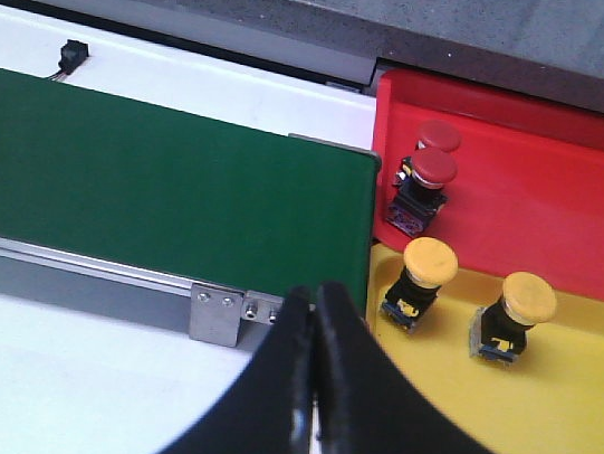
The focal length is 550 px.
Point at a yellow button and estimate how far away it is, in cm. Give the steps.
Pixel: (429, 257)
Edge pixels: (404, 262), (457, 262)
Size in pixels = 457 - 404 = 53 px
Real size ~ 3.7 cm
Depth = focal length * real size / size in pixels = 550 * 3.7 / 53 = 38.4 cm
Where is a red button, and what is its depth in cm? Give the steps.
Pixel: (439, 134)
Edge pixels: (418, 129), (460, 140)
Size in pixels = sqrt((460 - 418)**2 + (140 - 129)**2) = 43 px
Real size ~ 3.7 cm
Depth = focal length * real size / size in pixels = 550 * 3.7 / 43 = 47.3 cm
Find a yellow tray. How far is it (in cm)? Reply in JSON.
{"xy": [587, 393], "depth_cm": 41.3}
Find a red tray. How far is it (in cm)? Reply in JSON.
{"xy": [559, 191], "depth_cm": 56.2}
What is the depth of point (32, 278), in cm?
40.2
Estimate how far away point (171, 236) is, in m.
0.362
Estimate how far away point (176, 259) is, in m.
0.351
